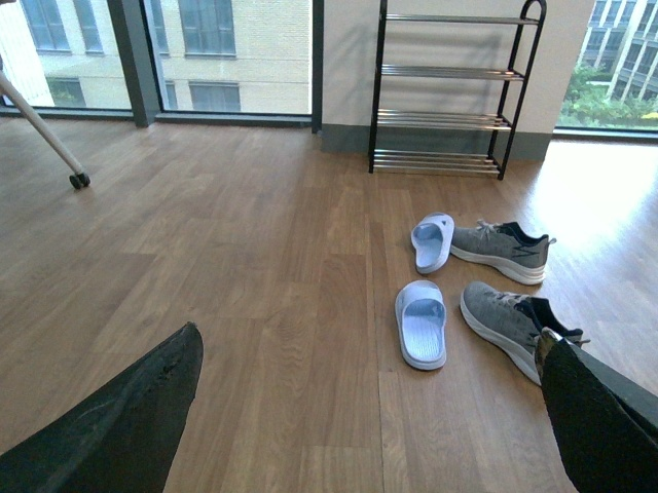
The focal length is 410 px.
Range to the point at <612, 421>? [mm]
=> Around 74 mm
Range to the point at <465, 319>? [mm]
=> Around 838 mm
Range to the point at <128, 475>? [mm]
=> Around 71 mm
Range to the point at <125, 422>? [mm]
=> Around 69 mm
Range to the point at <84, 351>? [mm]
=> Around 758 mm
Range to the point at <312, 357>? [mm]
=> Around 754 mm
